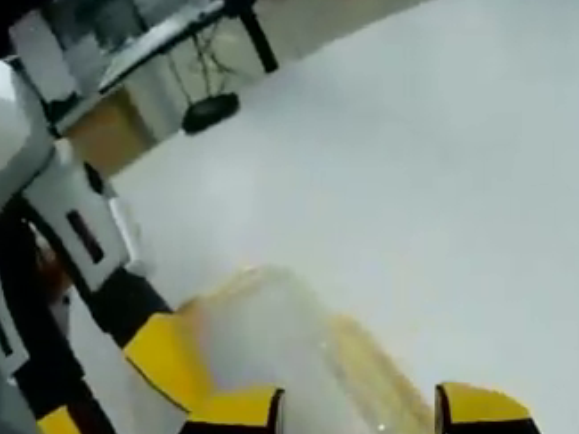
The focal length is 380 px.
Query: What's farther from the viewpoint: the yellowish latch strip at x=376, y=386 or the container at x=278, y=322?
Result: container
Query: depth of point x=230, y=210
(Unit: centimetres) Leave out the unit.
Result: 37.0
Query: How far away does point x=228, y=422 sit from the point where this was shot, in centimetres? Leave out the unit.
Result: 8.8
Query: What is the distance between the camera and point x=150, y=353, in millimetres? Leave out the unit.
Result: 124
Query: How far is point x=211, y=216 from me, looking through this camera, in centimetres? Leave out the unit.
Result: 37.7
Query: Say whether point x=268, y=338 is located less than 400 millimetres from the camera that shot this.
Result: yes
